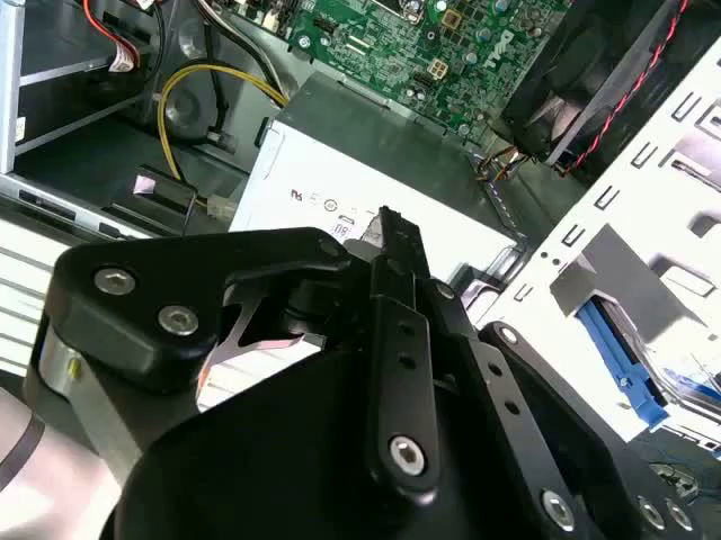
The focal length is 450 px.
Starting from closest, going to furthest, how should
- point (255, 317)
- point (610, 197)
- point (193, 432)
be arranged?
point (193, 432) → point (255, 317) → point (610, 197)

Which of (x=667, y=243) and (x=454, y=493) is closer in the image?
(x=454, y=493)

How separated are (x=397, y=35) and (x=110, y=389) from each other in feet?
0.981

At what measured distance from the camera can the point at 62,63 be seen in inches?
9.02

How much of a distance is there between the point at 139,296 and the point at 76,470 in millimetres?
436

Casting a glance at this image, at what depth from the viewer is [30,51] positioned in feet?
0.717

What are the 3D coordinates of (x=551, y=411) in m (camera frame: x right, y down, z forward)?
(0.043, 0.032, 0.099)

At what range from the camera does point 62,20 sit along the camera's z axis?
0.834ft

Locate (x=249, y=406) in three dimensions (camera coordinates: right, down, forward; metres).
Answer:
(-0.017, 0.022, 0.069)

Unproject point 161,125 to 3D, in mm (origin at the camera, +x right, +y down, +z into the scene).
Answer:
(-128, -92, 288)

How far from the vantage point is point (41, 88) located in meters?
0.217

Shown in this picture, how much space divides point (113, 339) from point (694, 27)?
0.217 meters

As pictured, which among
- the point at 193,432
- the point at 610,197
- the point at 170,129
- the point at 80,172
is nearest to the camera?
the point at 193,432

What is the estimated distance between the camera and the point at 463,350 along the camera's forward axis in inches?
3.84

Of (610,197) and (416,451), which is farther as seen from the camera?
(610,197)

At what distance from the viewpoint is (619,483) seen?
80 millimetres

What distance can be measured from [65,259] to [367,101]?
28.5cm

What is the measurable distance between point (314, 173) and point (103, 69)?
0.161 m

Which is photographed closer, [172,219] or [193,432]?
[193,432]

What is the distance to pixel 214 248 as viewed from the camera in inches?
3.76

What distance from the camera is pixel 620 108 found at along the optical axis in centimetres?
18.2

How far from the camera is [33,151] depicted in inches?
9.88
